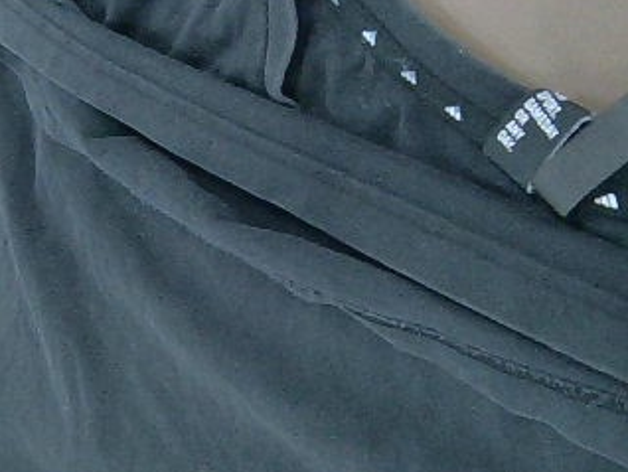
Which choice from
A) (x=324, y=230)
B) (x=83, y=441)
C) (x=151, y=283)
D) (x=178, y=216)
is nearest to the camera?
(x=324, y=230)

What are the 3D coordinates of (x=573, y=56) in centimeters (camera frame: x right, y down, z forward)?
(7.4, -5.2, 27.1)

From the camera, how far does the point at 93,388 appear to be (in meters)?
0.446

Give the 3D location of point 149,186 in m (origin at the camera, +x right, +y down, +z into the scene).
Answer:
(-0.068, -0.020, 0.373)

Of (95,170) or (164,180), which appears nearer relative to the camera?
(164,180)

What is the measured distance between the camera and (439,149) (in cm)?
30.6

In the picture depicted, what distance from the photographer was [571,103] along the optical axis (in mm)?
268

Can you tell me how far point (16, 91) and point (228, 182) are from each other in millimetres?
151

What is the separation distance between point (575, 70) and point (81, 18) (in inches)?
8.57

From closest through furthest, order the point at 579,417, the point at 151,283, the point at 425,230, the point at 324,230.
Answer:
the point at 579,417 < the point at 425,230 < the point at 324,230 < the point at 151,283

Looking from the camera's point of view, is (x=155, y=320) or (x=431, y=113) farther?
(x=155, y=320)

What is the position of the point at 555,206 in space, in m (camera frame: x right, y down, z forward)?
(0.071, -0.009, 0.275)

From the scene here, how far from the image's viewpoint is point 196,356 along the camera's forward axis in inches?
15.57

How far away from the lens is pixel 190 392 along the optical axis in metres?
0.405

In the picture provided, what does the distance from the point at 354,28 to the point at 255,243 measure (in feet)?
0.282

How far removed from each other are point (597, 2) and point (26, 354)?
0.339 m

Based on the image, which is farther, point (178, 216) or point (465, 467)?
point (178, 216)

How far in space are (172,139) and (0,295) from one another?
180 mm

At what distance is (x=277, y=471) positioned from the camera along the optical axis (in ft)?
1.236

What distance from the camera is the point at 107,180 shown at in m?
0.414

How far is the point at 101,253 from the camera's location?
0.425 metres

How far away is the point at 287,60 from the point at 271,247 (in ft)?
0.225

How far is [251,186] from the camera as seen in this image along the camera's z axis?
34.5cm
